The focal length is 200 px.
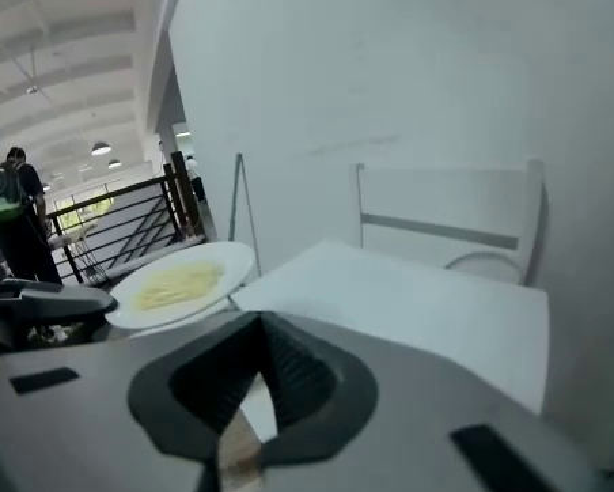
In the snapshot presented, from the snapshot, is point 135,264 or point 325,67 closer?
point 325,67

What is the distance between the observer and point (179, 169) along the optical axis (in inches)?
80.82

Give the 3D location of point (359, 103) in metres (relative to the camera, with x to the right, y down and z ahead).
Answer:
(0.124, -0.294, 0.377)

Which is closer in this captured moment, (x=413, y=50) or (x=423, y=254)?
(x=413, y=50)

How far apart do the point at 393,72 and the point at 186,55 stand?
1.24 metres

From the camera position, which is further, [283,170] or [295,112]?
[283,170]

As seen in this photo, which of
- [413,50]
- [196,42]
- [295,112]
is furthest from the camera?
[196,42]

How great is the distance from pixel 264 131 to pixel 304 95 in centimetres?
22.1

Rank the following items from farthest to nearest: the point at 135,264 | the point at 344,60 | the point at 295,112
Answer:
the point at 135,264 > the point at 295,112 > the point at 344,60

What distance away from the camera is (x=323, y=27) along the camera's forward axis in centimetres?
31.5

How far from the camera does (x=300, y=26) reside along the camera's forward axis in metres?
0.34

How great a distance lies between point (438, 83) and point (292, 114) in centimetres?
37.6

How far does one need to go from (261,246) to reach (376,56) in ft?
2.80

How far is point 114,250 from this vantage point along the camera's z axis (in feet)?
6.45

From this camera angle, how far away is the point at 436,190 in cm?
33.6

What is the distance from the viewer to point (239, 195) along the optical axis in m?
0.92

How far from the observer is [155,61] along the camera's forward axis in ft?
3.56

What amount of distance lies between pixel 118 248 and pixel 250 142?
8.588 feet

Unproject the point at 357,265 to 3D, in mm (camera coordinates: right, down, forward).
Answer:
(94, 37, 390)

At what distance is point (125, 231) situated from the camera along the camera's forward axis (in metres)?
2.06

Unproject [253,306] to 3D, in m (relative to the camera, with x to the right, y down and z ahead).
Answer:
(-0.086, 0.102, 0.333)

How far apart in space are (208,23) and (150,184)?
6.533 ft

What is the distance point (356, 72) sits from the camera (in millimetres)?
341
